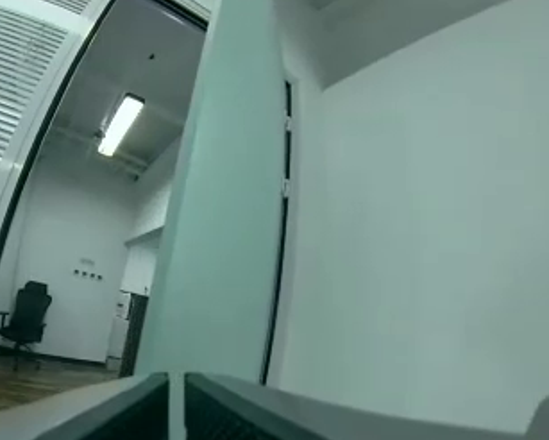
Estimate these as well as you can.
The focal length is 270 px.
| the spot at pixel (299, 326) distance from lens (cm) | 92 |
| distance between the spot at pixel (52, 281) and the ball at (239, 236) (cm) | not in view |
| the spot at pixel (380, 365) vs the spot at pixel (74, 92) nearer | spot at pixel (380, 365) |
